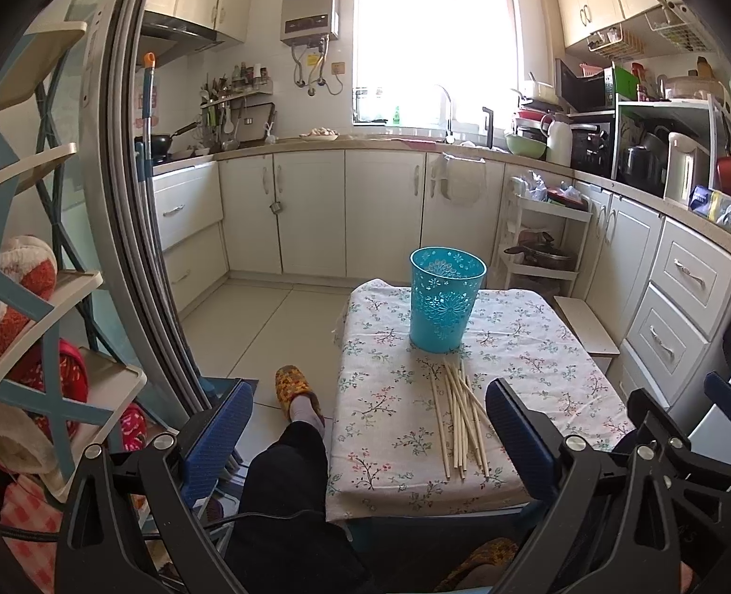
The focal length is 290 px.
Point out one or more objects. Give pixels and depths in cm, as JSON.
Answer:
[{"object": "chopsticks", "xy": [458, 417], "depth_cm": 36.4}, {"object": "bin", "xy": [445, 300], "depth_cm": 43.7}]

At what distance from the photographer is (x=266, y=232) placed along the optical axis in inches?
57.57

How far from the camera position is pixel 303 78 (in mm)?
1440

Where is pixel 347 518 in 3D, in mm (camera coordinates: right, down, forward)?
(-21, 251, 260)

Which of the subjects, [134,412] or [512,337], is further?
[512,337]

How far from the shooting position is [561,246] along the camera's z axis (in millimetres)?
1147

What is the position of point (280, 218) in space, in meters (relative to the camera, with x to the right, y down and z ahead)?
(-0.437, -0.402, 1.411)

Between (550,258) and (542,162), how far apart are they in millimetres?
463

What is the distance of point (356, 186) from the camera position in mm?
1279

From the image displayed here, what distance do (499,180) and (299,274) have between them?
112.8 cm

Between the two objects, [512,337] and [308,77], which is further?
[308,77]

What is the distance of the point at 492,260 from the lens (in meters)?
1.328

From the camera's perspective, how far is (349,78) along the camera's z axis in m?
1.433

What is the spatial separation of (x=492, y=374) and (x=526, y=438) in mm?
417

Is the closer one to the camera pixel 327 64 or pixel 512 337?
pixel 512 337

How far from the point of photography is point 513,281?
1.157 m

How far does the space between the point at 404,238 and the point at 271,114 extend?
1.219 metres

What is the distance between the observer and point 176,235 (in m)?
1.096
